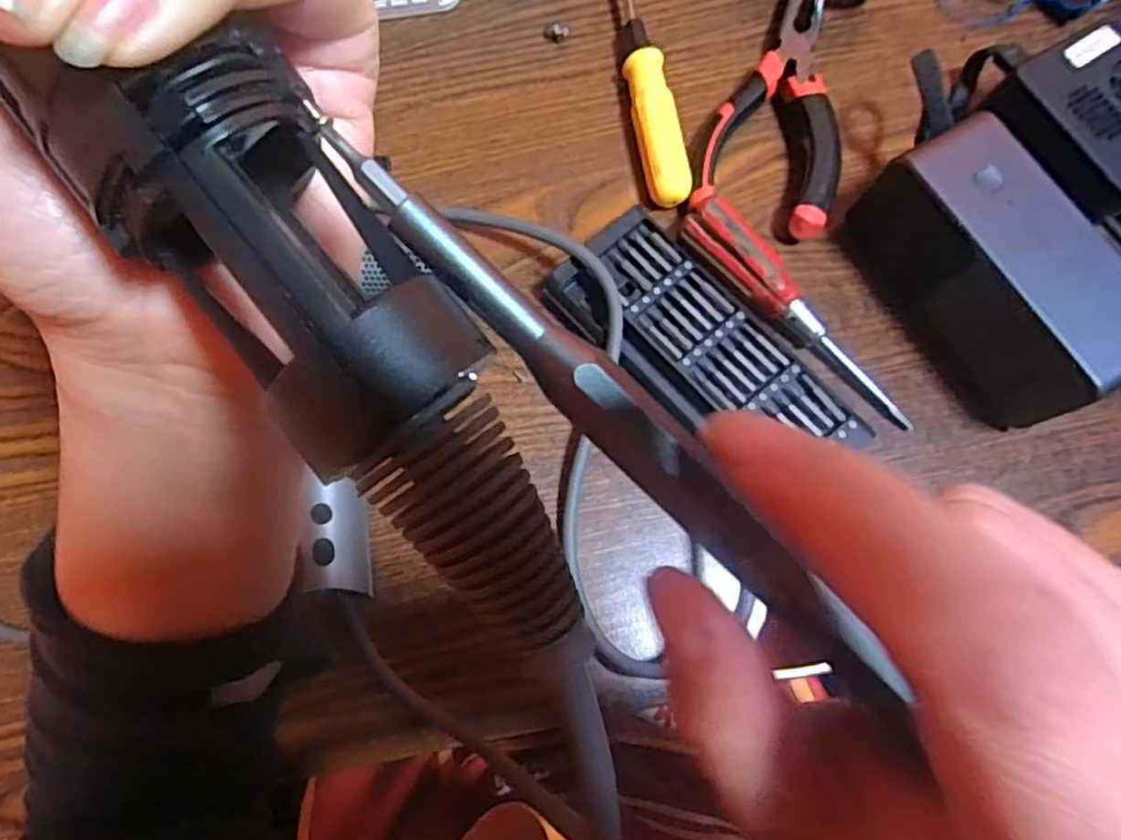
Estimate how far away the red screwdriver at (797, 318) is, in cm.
33.1
